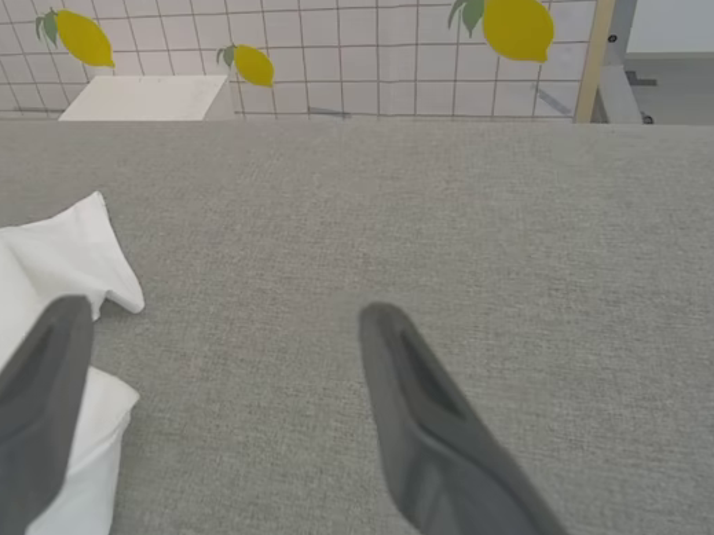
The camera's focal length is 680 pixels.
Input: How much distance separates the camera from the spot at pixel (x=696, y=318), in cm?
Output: 29 cm
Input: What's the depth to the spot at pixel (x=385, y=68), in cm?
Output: 92 cm
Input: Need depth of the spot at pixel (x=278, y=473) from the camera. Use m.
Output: 0.24 m
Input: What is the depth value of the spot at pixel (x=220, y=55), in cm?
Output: 93 cm
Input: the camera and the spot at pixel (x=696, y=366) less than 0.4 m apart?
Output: yes
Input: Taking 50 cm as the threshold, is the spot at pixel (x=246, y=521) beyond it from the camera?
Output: no
